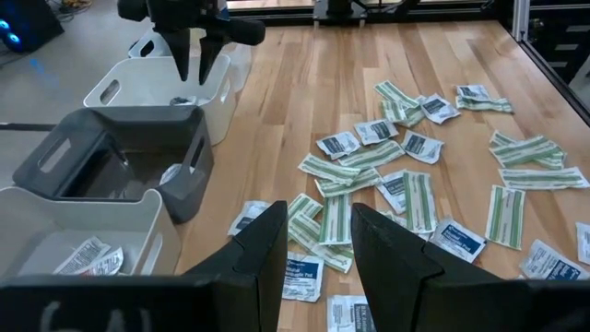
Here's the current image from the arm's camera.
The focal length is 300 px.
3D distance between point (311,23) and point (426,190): 21 inches
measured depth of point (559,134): 17 inches
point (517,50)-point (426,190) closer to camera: point (426,190)
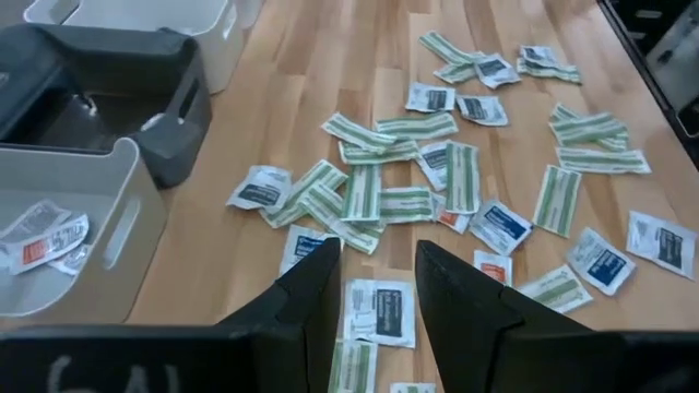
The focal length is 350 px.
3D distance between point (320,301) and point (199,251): 11 inches
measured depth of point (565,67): 19 inches
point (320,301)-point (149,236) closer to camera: point (320,301)
